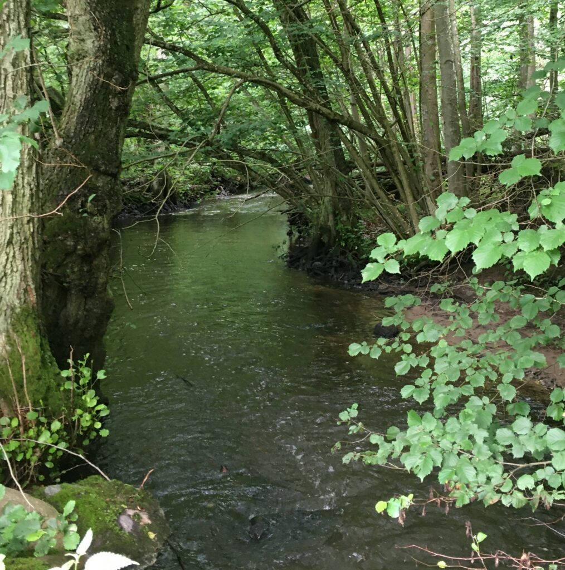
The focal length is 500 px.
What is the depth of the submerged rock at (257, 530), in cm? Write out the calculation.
Edges: (257, 515), (257, 541)
Real size ≈ 19.2 cm
Apparent size = 541 - 515 = 26 px
Distance from the camera = focal length × real size / apparent size = 500 × 19.2 / 26 = 369.2 cm
